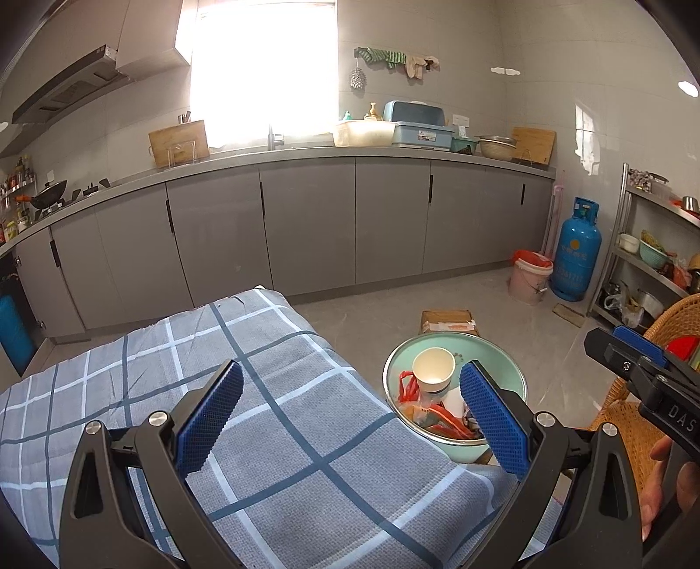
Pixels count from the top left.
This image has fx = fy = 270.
Question: Can you tell how far pixel (x=291, y=82) is from the camera? Round it. Reply in plain English.
Answer: Pixel (x=291, y=82) appears at a camera distance of 127 cm.

Question: distance pixel (x=291, y=82) and pixel (x=468, y=397)
Round it. Reply in plain English.
Answer: Pixel (x=291, y=82) and pixel (x=468, y=397) sit about 179 cm from each other.

Question: Distance of pixel (x=187, y=253) from the lens? Round it. Reply in plain English.
Answer: The depth of pixel (x=187, y=253) is 105 cm.

